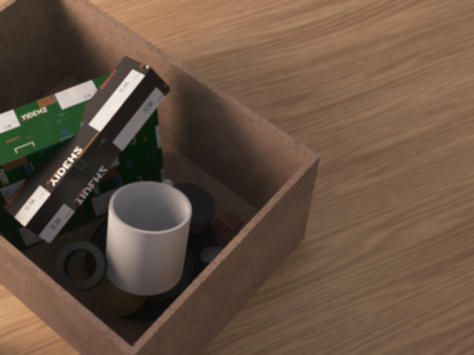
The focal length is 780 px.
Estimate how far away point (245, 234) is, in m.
0.706
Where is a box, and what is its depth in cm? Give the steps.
Pixel: (88, 149)
Endpoints: (25, 226), (150, 67)
Size in pixels = √((150 - 25)² + (226 - 67)²) = 202 px
Actual size ≈ 19.2 cm
Depth = focal length × actual size / size in pixels = 780 × 19.2 / 202 = 74.1 cm
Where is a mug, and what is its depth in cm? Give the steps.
Pixel: (146, 251)
Endpoints: (144, 294), (152, 182)
Size in pixels = √((152 - 144)² + (294 - 182)²) = 112 px
Actual size ≈ 11.0 cm
Depth = focal length × actual size / size in pixels = 780 × 11.0 / 112 = 76.6 cm
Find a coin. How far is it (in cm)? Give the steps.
Pixel: (210, 254)
Endpoints: (202, 261), (216, 246)
Size in pixels = √((216 - 202)² + (261 - 246)²) = 21 px
Actual size ≈ 2.3 cm
Depth = focal length × actual size / size in pixels = 780 × 2.3 / 21 = 85.4 cm
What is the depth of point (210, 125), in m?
0.846
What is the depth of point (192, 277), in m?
0.859
